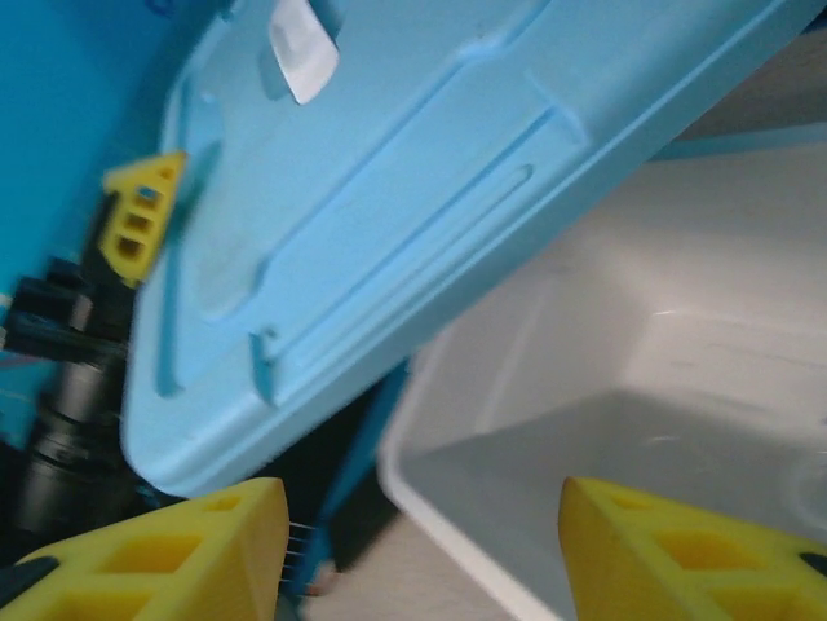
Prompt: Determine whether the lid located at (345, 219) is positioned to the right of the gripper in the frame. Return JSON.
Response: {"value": false}

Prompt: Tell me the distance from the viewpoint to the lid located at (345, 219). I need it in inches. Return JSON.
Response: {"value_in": 5.6}

